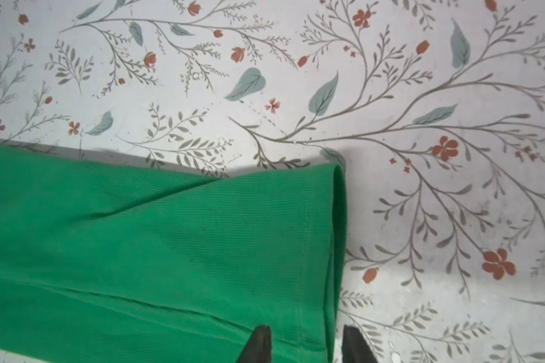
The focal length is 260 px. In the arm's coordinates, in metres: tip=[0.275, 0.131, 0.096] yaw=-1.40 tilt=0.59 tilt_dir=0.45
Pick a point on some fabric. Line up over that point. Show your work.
Fabric: at (120, 272)
Spot straight below the gripper: (322, 297)
Offset right in the image ~ -0.147 m
Offset up in the image ~ 0.008 m
Image right, in the arm's axes = (cos(yaw), sin(yaw)) = (cos(-1.40), sin(-1.40)) = (0.170, -0.985)
Image up, in the arm's axes = (-sin(yaw), cos(yaw)) = (0.985, 0.170)
Move = offset right * image right + offset up * image up = -0.147 * (0.170, -0.985) + 0.008 * (0.985, 0.170) = (-0.017, 0.146) m
Target = tip + move = (0.275, 0.131) + (-0.017, 0.146) = (0.258, 0.277) m
Distance to move = sqrt((-0.017)**2 + 0.146**2) = 0.147 m
Lined up already (within 0.02 m)? 0.147 >= 0.02, so no
